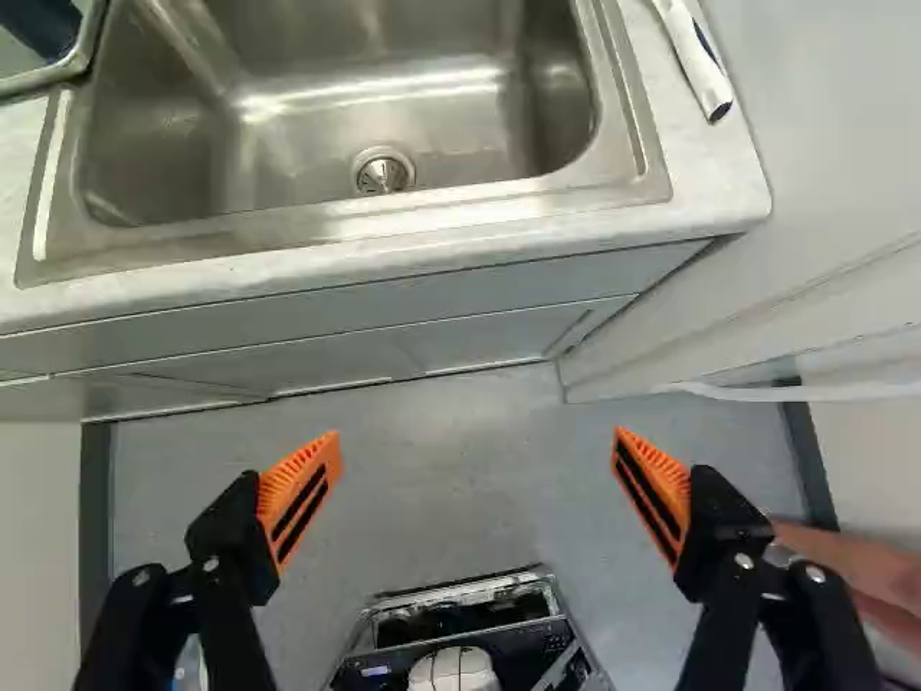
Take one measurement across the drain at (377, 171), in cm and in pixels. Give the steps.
Physical size ≈ 9.4 cm
Endpoints: (356, 171), (413, 171)
Apparent size = 413 - 356 = 57 px
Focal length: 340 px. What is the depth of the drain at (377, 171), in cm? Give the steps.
Distance = focal length × physical size / apparent size = 340 × 9.4 / 57 = 56.1 cm
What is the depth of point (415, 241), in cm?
31.3
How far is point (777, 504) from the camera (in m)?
1.12
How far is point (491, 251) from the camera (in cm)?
32.0
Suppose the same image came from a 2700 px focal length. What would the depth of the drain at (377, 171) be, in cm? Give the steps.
Distance = focal length × physical size / apparent size = 2700 × 9.4 / 57 = 445.3 cm
